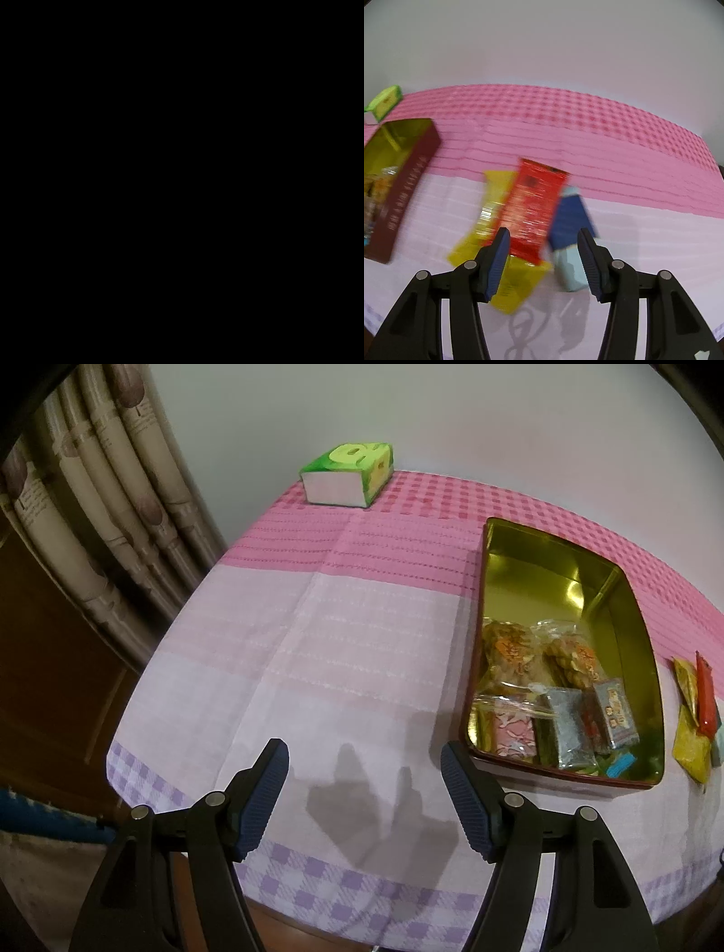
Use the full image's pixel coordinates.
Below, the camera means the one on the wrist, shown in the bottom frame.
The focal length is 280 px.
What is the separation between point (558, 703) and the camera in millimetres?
154

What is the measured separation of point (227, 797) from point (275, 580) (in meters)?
0.244

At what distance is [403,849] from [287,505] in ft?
1.424

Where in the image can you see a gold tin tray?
(629, 617)

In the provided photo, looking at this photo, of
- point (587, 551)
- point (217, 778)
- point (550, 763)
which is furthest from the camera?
point (587, 551)

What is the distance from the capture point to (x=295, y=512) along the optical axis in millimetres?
337

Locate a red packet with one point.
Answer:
(705, 694)

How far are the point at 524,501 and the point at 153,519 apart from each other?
773mm

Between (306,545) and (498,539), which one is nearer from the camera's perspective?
(498,539)

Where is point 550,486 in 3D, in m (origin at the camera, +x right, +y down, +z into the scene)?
(0.311, -0.305, 0.308)

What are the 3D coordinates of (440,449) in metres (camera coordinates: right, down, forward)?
(0.127, -0.360, 0.335)

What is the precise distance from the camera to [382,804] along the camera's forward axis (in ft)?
0.537

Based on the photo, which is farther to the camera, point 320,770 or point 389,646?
point 389,646

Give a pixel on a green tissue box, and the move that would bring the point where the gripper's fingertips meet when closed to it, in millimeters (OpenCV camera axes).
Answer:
(348, 475), offset (-17, -280, 157)

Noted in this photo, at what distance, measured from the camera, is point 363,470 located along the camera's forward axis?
279 millimetres

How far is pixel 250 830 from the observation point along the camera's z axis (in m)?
0.067

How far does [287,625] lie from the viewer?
239 mm

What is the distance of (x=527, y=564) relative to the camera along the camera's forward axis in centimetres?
25.2

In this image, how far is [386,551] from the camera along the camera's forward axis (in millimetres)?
277

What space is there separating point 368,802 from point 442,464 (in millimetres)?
487
